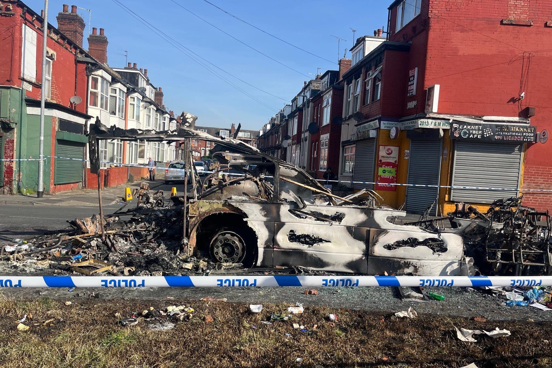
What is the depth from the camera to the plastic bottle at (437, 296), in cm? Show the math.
Edge pixels: (428, 294), (444, 299)
Actual span across the line of sight: about 23.1 cm
Span in the image = sqrt((444 - 428)^2 + (299 - 294)^2) = 17 px
Focal length: about 390 px
Depth = focal length * actual span / span in the image = 390 * 23.1 / 17 = 529.9 cm
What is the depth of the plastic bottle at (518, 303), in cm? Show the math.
Edge pixels: (505, 303), (528, 303)
Actual span across the line of sight: about 30.2 cm
Span in the image = 528 - 505 = 23 px
Depth = focal length * actual span / span in the image = 390 * 30.2 / 23 = 512.1 cm
